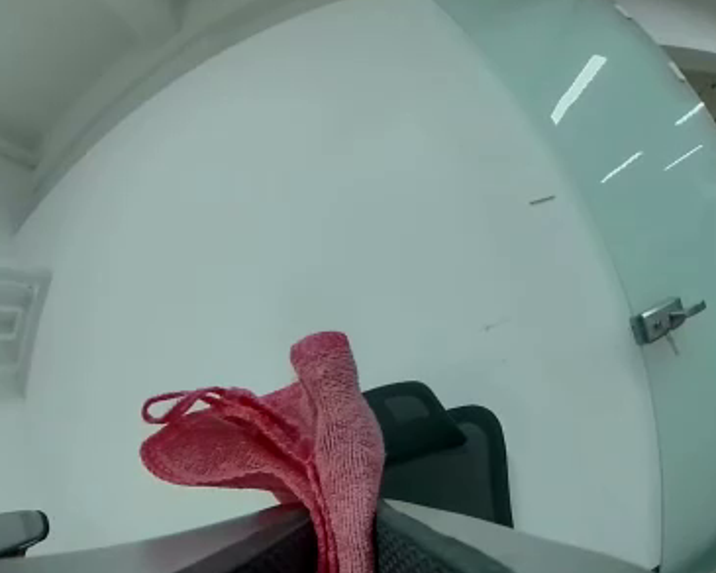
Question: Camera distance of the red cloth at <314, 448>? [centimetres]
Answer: 8.8 centimetres

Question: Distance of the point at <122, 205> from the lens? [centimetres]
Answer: 102.7 centimetres

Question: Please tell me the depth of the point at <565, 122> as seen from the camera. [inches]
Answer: 31.5 inches

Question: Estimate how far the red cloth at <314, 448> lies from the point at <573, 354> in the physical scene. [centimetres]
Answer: 85.4 centimetres

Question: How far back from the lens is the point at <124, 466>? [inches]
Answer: 31.9 inches

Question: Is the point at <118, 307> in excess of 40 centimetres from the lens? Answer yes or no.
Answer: yes

